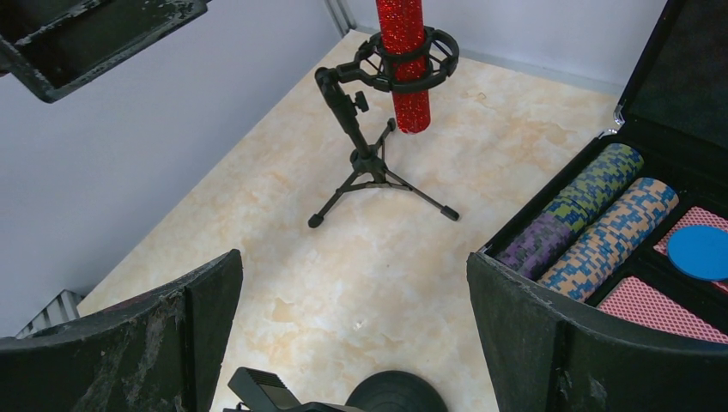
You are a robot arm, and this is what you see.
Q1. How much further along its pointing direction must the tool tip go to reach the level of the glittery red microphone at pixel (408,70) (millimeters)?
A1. 241 mm

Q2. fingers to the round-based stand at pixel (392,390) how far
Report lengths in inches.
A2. 10.4 in

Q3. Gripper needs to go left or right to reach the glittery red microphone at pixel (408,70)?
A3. Right

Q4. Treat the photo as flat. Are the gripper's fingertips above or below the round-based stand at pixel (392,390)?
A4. Above

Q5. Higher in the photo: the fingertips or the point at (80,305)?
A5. The fingertips

